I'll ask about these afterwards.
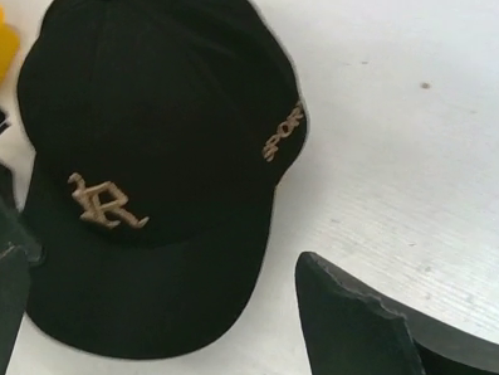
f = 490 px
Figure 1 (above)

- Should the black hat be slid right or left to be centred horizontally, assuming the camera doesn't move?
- Right
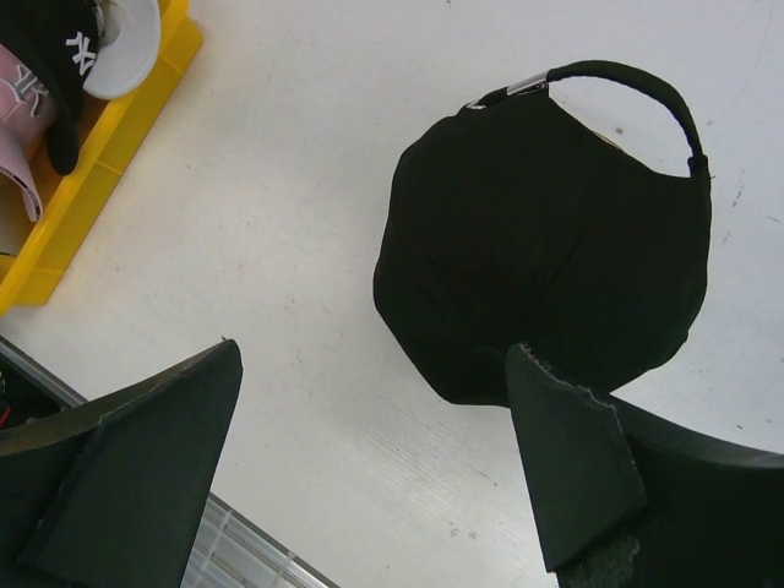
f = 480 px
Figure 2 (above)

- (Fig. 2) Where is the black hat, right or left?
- Right
